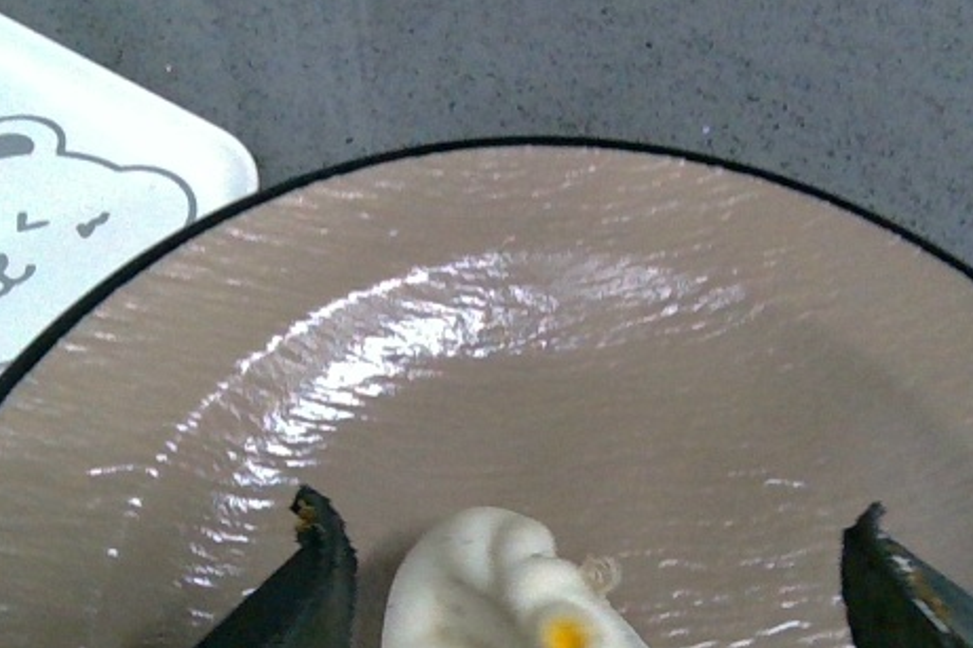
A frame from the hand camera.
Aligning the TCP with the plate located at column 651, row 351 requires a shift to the right.
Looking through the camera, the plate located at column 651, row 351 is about 7 in away.
